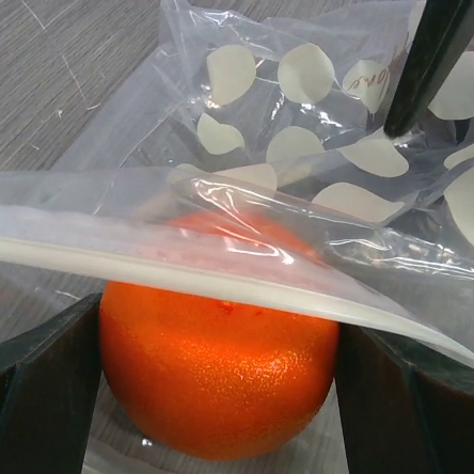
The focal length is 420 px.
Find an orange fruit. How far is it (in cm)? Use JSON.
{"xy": [219, 364], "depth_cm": 10.5}
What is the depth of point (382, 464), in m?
0.093
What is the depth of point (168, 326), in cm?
10.9
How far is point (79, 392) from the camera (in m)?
0.115
